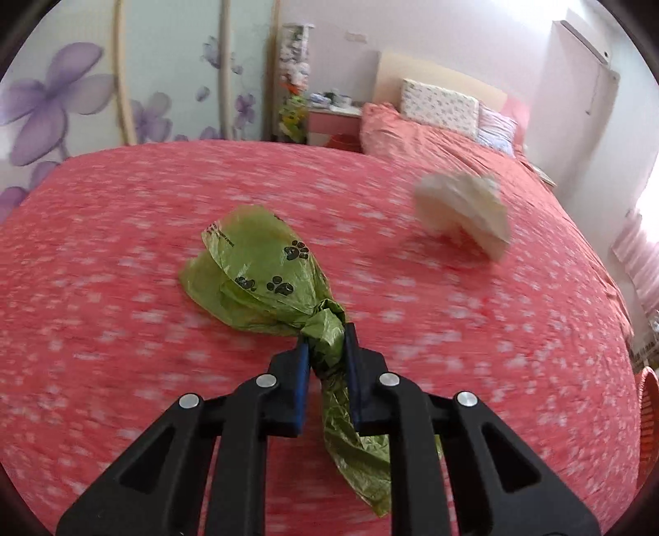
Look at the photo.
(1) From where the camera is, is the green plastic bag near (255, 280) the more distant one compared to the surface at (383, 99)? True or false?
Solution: False.
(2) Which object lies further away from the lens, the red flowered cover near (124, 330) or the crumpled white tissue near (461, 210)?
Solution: The crumpled white tissue.
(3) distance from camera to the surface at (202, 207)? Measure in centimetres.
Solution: About 23.0 centimetres.
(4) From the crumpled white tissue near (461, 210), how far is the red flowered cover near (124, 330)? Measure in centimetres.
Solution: About 28.6 centimetres.
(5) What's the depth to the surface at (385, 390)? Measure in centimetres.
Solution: About 6.9 centimetres.
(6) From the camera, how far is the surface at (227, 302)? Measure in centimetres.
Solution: About 14.3 centimetres.
